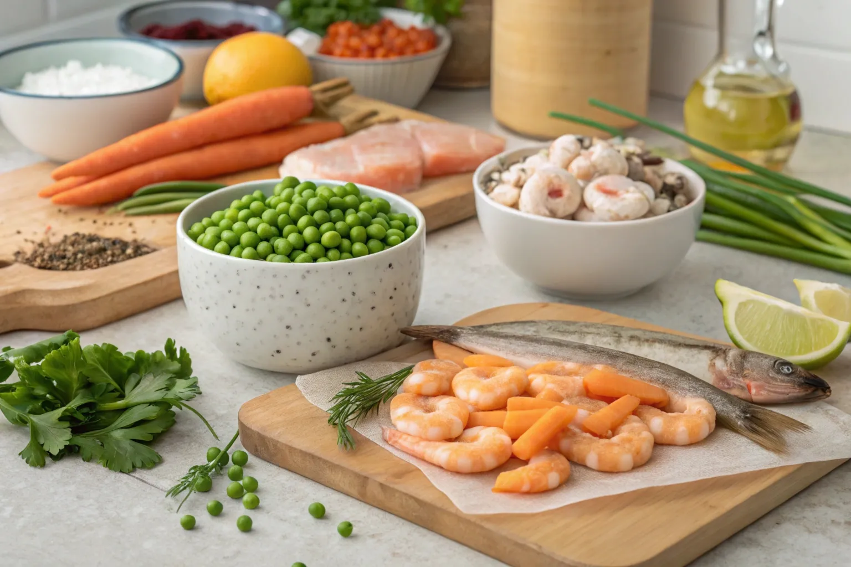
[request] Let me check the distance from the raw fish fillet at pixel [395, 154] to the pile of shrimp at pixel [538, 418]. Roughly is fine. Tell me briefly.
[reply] Somewhere around 14 in.
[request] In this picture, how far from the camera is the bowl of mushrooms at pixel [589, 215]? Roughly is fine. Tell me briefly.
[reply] Around 37 in.
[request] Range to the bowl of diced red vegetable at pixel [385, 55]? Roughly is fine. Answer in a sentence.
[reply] It's 51 in away.
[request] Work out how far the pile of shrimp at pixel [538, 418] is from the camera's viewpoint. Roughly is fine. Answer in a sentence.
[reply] The camera is 31 in from the pile of shrimp at pixel [538, 418].
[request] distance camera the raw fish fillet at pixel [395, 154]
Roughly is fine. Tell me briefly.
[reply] Maybe 43 in.
